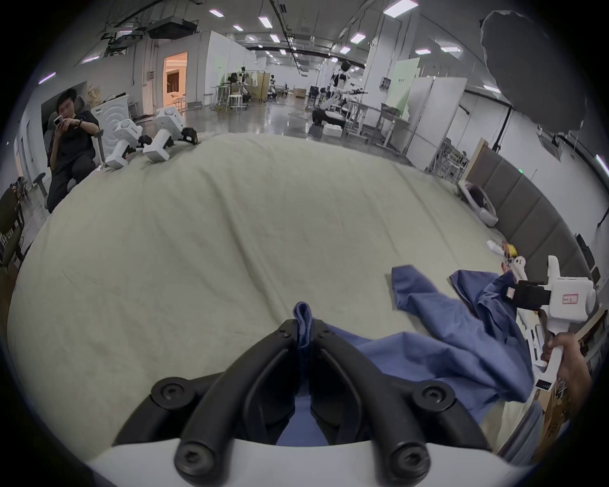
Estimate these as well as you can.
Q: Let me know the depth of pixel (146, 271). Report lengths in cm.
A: 18.6 cm.
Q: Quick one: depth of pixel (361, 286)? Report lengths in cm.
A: 24.3 cm.
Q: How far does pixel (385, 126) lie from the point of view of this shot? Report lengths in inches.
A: 137.1 in.
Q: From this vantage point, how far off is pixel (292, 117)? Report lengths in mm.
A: 3625 mm.
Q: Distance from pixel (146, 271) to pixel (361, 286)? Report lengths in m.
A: 0.307 m.
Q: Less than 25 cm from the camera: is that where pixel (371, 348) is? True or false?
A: True.
